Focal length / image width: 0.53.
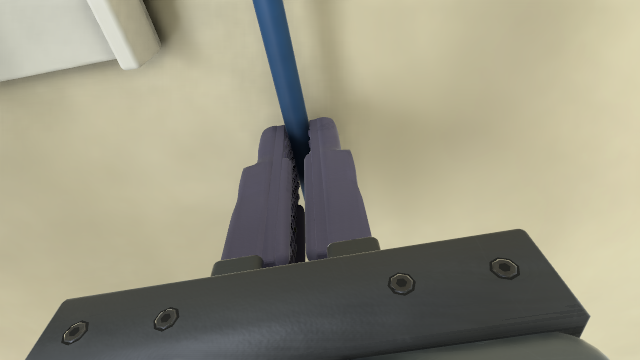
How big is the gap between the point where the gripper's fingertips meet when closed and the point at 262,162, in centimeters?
3.5

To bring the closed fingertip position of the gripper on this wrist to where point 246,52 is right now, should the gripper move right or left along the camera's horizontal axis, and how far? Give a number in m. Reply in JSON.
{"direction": "left", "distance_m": 0.028}

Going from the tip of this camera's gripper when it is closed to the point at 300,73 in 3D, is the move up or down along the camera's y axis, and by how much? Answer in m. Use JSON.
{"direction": "up", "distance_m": 0.040}

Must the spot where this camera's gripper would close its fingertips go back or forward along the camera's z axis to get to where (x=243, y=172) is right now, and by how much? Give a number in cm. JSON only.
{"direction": "back", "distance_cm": 3.4}

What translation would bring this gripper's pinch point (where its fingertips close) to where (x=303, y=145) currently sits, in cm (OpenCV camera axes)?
(0.0, -0.1, -0.9)

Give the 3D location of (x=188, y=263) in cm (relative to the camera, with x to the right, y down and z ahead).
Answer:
(-9.5, 6.0, 24.9)

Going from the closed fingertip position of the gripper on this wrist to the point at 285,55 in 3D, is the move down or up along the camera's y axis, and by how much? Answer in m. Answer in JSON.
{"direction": "up", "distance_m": 0.031}

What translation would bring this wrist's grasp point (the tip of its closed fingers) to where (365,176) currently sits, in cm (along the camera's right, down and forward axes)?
(3.5, 1.1, 5.9)

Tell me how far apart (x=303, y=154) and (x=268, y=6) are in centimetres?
5.8

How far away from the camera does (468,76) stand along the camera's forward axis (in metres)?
0.178

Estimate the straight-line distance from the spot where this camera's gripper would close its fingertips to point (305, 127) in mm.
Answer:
15

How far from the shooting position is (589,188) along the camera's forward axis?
226 millimetres

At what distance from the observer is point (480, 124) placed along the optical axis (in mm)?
195

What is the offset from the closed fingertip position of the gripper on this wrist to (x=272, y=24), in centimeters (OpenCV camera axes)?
(-0.9, -3.9, -3.7)

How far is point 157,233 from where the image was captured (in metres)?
0.231

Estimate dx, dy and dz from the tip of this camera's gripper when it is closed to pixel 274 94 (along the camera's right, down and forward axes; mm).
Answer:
(-16, -31, 26)

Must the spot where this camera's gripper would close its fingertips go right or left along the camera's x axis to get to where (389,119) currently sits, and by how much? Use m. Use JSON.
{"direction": "right", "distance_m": 0.046}

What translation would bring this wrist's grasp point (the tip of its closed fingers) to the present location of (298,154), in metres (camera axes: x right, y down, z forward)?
(-0.002, 0.003, -0.007)
